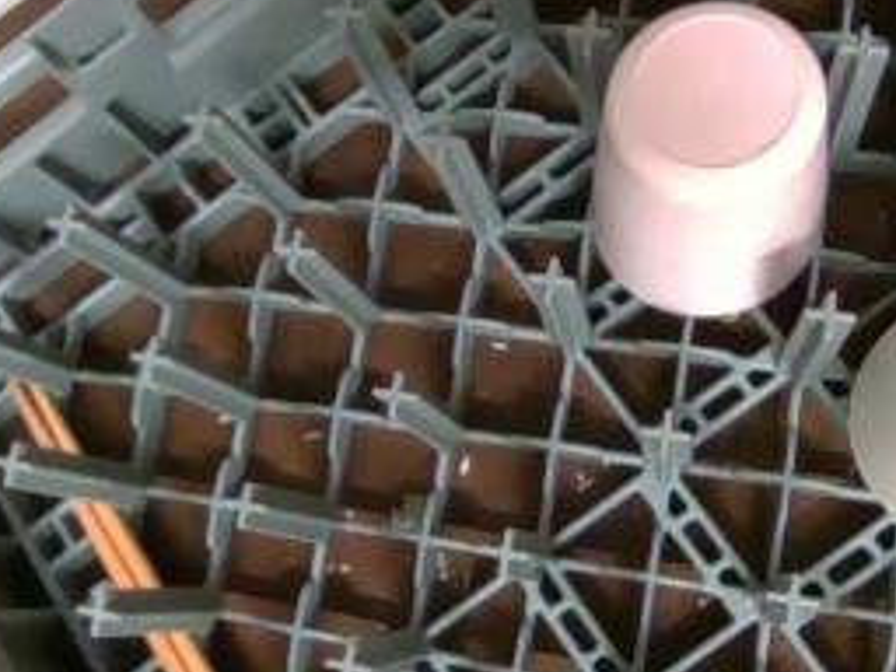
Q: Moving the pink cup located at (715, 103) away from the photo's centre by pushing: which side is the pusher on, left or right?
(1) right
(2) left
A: 2
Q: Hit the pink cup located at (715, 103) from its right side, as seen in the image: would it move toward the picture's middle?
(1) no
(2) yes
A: 2
